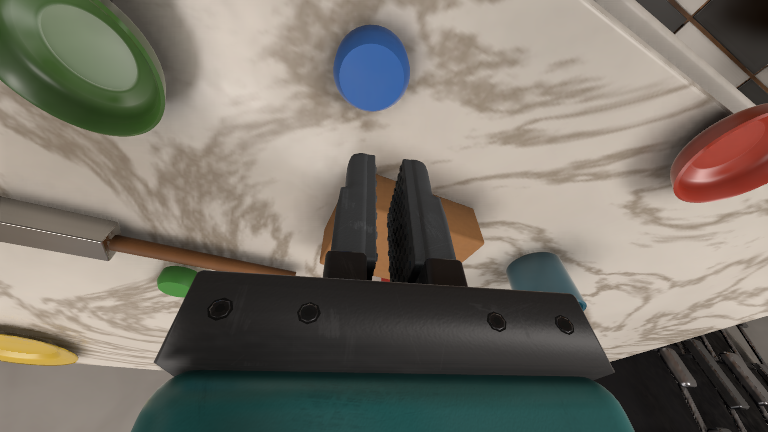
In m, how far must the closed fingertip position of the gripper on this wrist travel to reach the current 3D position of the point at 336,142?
0.133

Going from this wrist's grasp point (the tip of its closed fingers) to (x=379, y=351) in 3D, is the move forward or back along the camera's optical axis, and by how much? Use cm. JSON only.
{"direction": "back", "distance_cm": 7.3}

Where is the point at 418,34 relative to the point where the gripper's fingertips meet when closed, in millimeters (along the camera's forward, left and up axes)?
(56, -24, 108)

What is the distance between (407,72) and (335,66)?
1.87 inches

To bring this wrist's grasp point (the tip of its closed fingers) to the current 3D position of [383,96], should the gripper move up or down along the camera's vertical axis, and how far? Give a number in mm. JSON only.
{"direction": "up", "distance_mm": 70}

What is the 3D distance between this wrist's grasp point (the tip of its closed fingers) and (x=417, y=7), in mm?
128

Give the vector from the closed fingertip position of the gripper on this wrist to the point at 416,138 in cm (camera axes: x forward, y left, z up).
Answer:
(11.4, -2.9, 5.5)

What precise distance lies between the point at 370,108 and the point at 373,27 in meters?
0.048

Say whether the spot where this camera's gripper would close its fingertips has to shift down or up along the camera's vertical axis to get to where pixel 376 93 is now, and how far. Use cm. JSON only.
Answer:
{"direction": "up", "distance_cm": 7.2}

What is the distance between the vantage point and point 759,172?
0.257m

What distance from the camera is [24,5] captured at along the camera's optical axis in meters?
0.163

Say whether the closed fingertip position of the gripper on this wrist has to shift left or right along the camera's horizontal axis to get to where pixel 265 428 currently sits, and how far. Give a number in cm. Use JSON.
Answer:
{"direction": "left", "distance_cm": 1.8}

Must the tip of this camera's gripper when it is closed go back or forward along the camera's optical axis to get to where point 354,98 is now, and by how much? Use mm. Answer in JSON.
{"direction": "forward", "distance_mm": 65}

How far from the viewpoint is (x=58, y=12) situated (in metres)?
0.168

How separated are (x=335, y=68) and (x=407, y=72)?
0.048 m

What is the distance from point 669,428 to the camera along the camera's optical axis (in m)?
0.982

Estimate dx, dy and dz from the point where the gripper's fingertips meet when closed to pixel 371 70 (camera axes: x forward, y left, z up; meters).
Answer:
(0.051, 0.007, 0.082)

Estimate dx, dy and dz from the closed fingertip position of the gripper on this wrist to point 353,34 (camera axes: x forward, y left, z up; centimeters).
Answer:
(4.5, 1.8, 10.1)

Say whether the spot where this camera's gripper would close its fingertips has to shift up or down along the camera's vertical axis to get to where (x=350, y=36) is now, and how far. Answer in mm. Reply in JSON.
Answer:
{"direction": "up", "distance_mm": 100}

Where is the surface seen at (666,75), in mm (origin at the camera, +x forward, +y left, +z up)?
(211, -211, 105)
